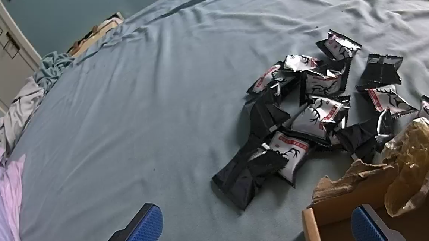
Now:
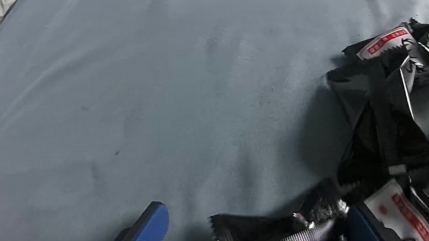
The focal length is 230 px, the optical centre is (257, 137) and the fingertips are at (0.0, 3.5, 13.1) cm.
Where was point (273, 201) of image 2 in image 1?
[227, 161]
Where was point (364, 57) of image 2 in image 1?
[257, 91]
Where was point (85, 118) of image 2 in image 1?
[131, 163]
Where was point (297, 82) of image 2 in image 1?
[229, 113]
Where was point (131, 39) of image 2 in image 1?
[146, 122]
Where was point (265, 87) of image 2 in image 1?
[215, 121]
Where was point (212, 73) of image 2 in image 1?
[190, 124]
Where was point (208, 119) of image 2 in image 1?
[193, 142]
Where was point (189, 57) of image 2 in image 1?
[179, 120]
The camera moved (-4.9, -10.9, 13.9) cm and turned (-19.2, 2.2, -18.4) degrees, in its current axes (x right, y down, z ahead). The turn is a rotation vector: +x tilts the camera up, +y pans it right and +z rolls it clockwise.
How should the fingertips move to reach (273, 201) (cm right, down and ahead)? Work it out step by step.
Match in image 1: (227, 161)
Lens distortion: small
With the camera's turn undone = (227, 161) rotated by (19.2, -2.2, 18.4) degrees = (223, 71)
Disparity in y = 71 - 201 = -130 px
Pixels from centre = 71 - 137 = -66 px
Depth = (focal length * move down - pixels from centre * move ahead) / disparity = (230 * (-10.9) - (-66) * 13.9) / (-130) = (-2507 - (-917.4)) / (-130) = -1589.6 / (-130) = 12.2 cm
Right of the camera = (x - centre x) * depth / focal length = (273 - 257) * 12.2 / 230 = 0.8 cm
Down from the camera = (y - centre y) * depth / focal length = (201 - 137) * 12.2 / 230 = 3.4 cm
From the fingertips = (right, down, depth) - fingertips = (0.8, 3.4, 12.2) - (0.0, 3.5, 13.1) = (0.8, -0.1, -0.9) cm
Would the fingertips close on that exact spot? yes
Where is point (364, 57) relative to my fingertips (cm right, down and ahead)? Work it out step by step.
Match in image 1: (257, 91)
Lens distortion: too large to triangulate
Depth ≈ 13.6 cm
Right of the camera ≈ 7.2 cm
Down from the camera ≈ -5.4 cm
From the fingertips = (right, down, depth) - fingertips = (7.2, -5.4, 13.6) - (0.0, 3.5, 13.1) = (7.2, -8.9, 0.5) cm
Would the fingertips close on that exact spot? no
